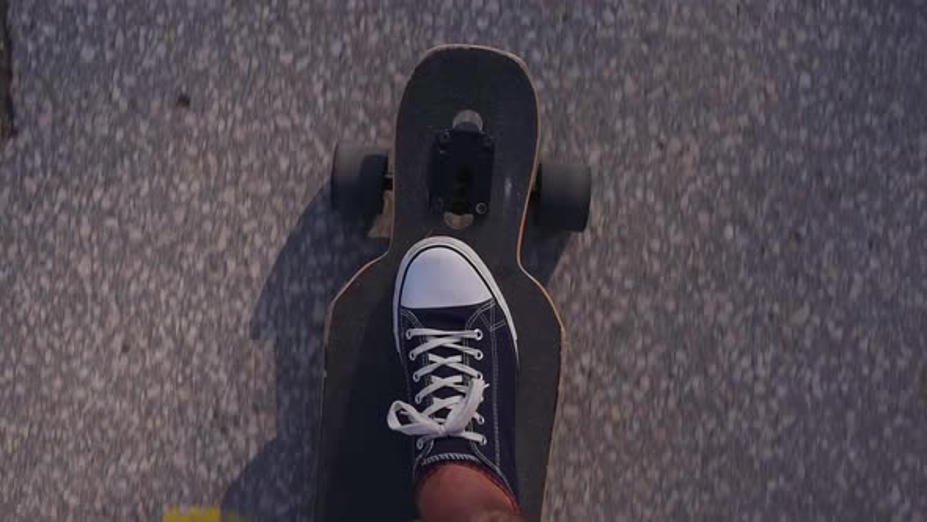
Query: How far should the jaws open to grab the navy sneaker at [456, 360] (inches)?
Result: About 3.8 inches.
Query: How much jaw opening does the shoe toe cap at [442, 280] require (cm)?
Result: 7.0 centimetres or so.
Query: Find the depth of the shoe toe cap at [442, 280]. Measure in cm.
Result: About 107.8 centimetres from the camera.
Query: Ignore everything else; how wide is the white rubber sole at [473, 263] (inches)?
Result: Just about 3.9 inches.
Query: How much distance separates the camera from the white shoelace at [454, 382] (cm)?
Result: The white shoelace at [454, 382] sits about 107.8 centimetres away.
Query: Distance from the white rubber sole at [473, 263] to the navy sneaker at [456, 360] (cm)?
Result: 8.5 centimetres or so.
